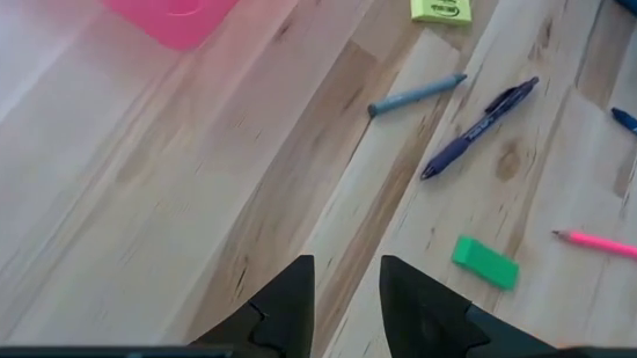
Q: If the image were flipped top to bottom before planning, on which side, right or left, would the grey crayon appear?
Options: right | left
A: right
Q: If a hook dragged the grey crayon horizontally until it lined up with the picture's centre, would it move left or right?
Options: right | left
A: left
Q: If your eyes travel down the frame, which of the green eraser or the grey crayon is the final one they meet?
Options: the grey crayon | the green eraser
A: the green eraser
